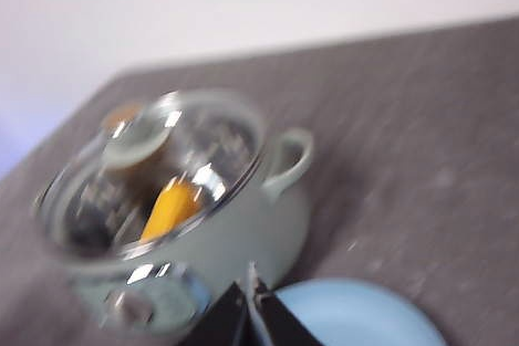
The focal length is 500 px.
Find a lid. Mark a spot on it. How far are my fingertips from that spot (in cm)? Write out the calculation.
Where the fingertips would meet: at (248, 292), depth ≈ 13.4 cm
Lid: at (141, 170), depth ≈ 56.7 cm
Ahead = object depth - fingertip depth = 56.7 - 13.4 = 43.3 cm
Right of the fingertips ≈ -12.2 cm
Down from the fingertips ≈ -5.5 cm
Straight-line distance = √(ahead² + right² + down²) = √(43.3² + (-12.2)² + (-5.5)²) = 45.3 cm
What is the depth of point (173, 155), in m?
0.572
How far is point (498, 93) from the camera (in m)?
0.573
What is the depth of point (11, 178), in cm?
89.5
